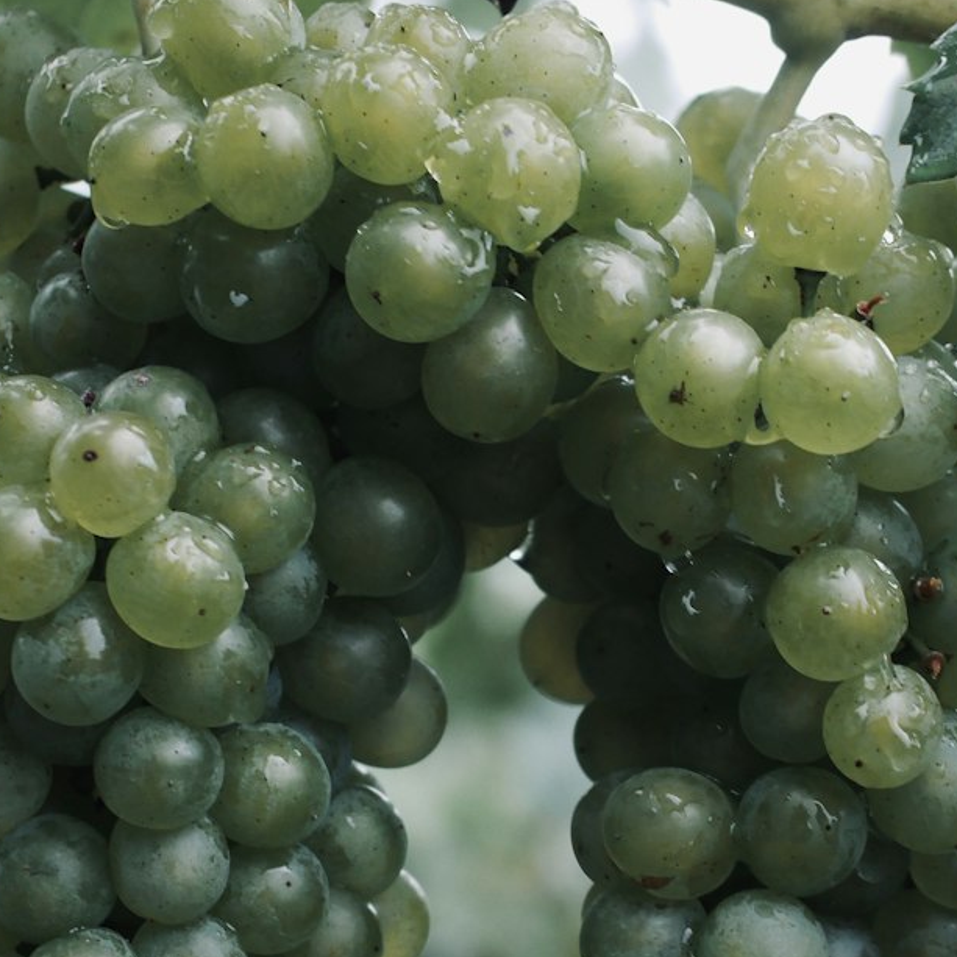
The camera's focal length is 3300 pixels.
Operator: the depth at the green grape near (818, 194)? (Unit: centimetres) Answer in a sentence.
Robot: The distance between the lens and the green grape near (818, 194) is 36.3cm.
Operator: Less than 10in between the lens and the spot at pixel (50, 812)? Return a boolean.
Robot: False
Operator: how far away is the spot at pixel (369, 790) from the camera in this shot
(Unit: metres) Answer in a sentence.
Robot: The spot at pixel (369, 790) lies at roughly 0.402m from the camera.
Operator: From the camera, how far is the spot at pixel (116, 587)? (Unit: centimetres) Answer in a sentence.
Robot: The spot at pixel (116, 587) lies at roughly 35.8cm from the camera.
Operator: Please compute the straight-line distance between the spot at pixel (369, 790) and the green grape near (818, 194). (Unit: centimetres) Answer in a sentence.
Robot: The real-world distance between the spot at pixel (369, 790) and the green grape near (818, 194) is approximately 9.2cm.
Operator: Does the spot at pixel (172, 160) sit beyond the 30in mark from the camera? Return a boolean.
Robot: False
